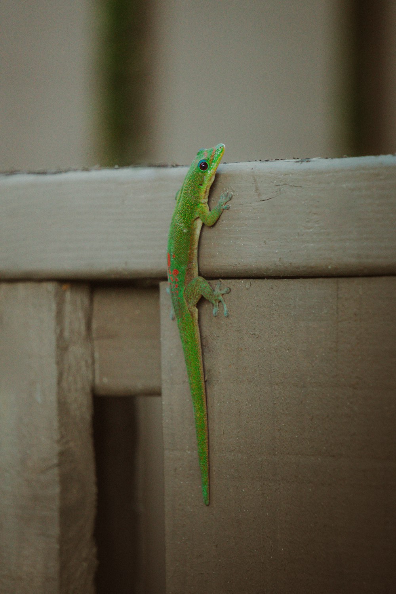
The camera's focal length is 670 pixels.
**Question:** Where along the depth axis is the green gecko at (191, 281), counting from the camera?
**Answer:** 8.9 in.

